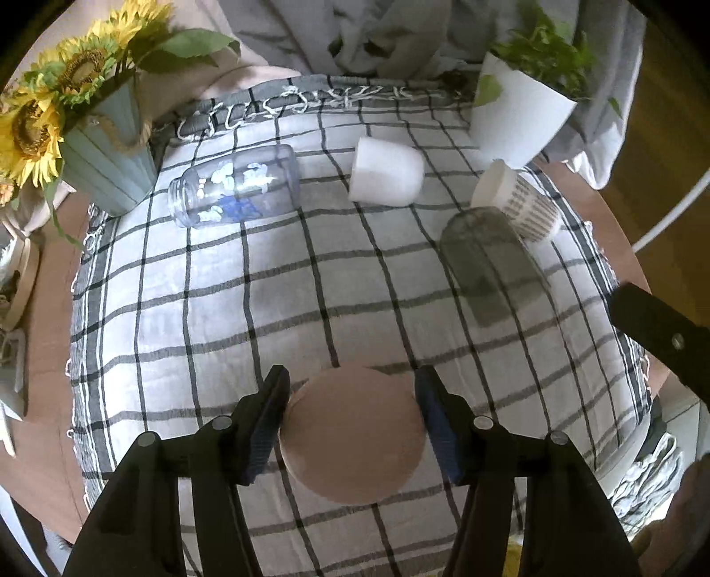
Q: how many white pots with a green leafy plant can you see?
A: just one
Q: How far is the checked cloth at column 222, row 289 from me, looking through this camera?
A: 21.6 cm.
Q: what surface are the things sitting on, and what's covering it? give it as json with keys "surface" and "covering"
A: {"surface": "wooden table", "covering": "white and grey checked cloth"}
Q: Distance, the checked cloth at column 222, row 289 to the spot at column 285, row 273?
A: 5.7 cm.
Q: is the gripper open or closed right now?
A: closed around a pinkish round object
